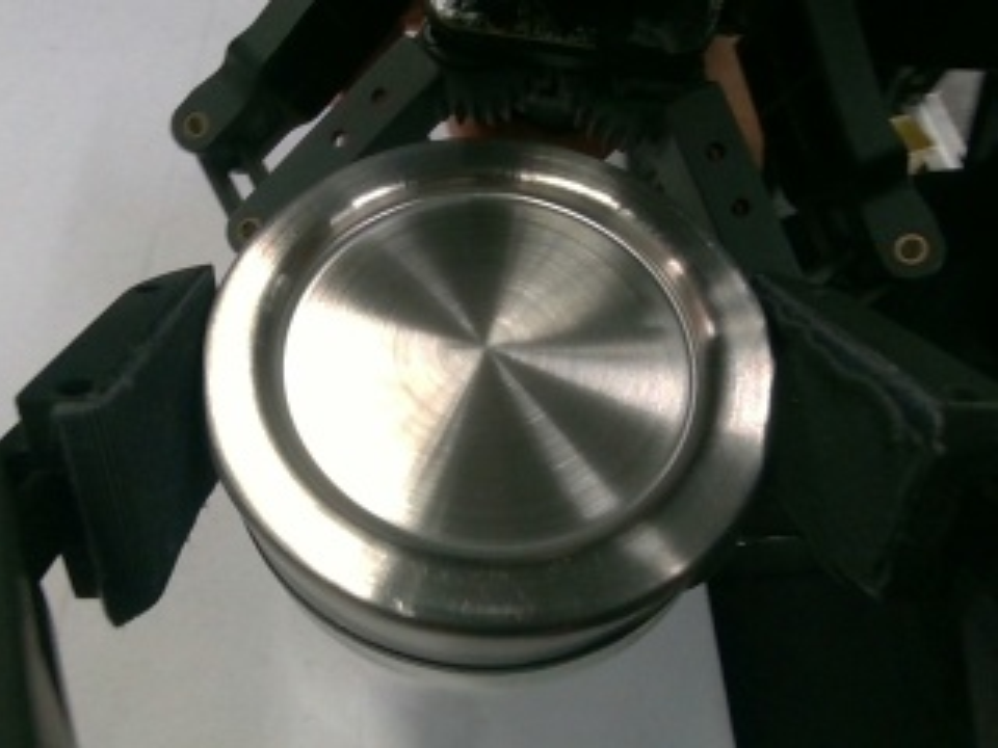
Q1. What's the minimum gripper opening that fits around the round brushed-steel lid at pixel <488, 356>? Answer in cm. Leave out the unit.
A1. 6.7

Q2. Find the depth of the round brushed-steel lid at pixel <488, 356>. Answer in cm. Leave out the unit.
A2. 8.5

